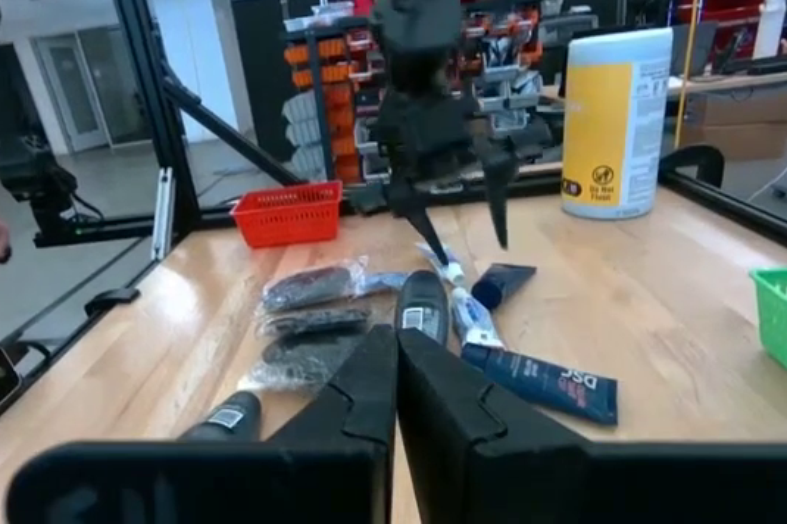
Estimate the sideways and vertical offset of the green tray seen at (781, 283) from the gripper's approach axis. It's 295 millimeters to the right and 75 millimeters down.
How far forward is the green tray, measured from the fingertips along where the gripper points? Roughly 212 millimeters ahead of the tips.
